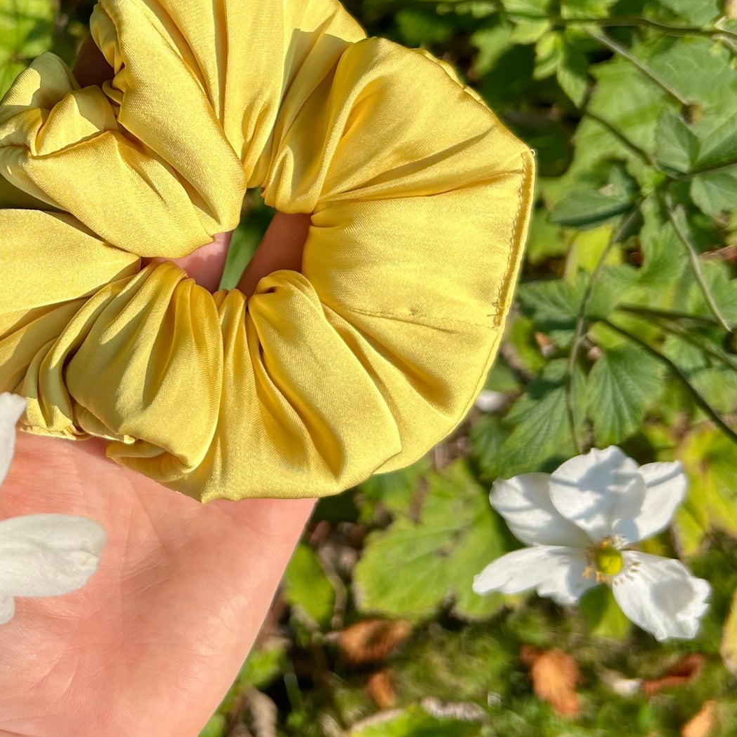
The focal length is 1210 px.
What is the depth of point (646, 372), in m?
0.303
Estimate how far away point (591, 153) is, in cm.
32.9
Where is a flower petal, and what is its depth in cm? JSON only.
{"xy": [22, 558], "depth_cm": 24.9}
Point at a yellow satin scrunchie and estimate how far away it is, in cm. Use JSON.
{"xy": [186, 186], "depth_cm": 25.4}
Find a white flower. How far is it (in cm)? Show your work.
Pixel: (600, 539)
Edges: (492, 492), (709, 588)
Apparent size = sqrt((709 - 492)^2 + (588 - 492)^2) = 237 px
Actual size ≈ 5.8 cm
Depth = focal length * actual size / apparent size = 1210 * 5.8 / 237 = 29.6 cm
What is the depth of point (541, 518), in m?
0.298
